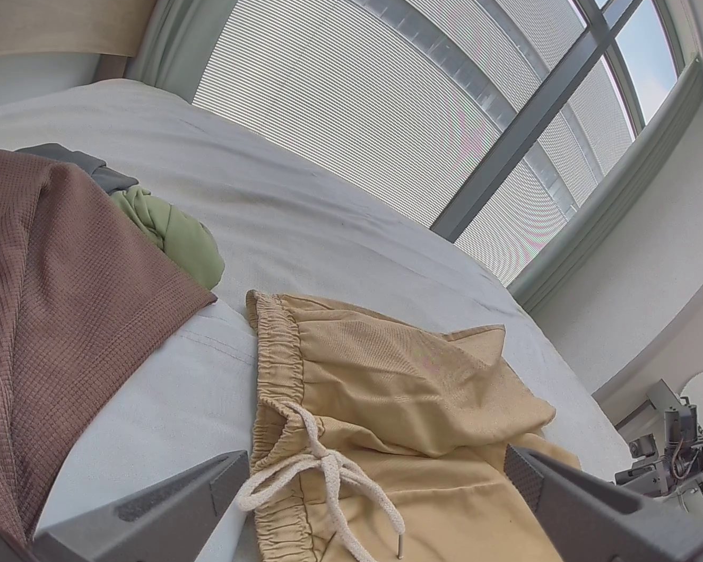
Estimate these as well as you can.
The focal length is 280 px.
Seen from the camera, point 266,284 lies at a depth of 29 centimeters.
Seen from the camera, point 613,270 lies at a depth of 147 centimeters.
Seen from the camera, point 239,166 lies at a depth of 53 centimeters.
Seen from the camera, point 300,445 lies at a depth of 14 centimeters.
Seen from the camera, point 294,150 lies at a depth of 111 centimeters.
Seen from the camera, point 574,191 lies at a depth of 145 centimeters.
